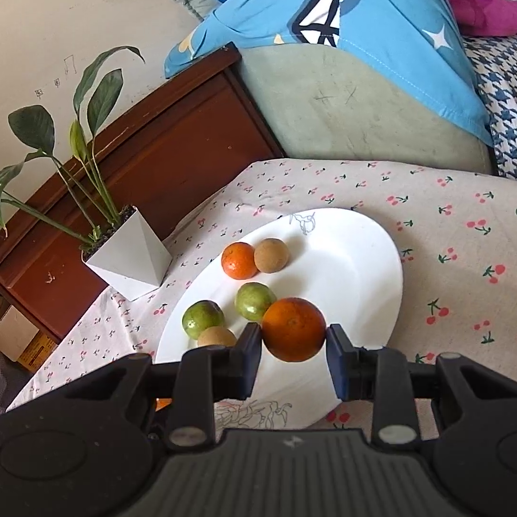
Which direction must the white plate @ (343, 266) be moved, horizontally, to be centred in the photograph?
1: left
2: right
1
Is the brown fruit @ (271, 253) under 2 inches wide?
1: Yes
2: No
1
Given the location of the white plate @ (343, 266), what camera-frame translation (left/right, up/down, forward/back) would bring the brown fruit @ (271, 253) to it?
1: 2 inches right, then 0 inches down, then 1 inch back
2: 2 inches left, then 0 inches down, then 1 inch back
1
